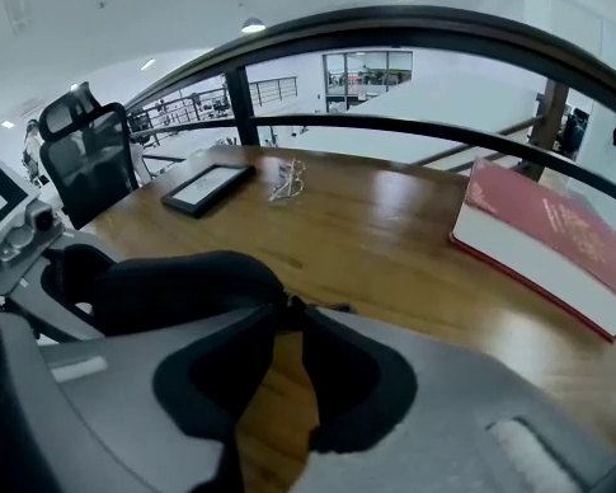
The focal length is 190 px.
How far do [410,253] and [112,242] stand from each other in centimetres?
42.9

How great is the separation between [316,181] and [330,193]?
0.04 metres

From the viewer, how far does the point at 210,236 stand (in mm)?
226

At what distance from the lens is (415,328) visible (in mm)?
143

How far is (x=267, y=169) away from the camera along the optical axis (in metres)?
0.34

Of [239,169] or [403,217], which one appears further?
[239,169]

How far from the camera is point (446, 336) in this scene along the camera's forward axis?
0.14m

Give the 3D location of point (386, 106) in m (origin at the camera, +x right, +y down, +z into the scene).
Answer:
(0.765, -1.259, 1.438)

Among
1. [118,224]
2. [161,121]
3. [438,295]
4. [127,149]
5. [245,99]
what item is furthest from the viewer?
[161,121]

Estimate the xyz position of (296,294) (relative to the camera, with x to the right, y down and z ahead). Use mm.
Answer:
(-10, 43, 171)

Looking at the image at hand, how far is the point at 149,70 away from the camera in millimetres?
2231

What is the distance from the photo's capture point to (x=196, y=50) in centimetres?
247.5

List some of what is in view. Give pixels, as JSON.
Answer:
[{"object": "case", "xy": [168, 278]}]

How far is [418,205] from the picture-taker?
242mm

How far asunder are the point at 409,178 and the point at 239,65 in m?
0.51

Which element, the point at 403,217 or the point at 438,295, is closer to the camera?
the point at 438,295

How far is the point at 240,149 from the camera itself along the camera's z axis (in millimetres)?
452

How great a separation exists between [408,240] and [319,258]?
100 mm
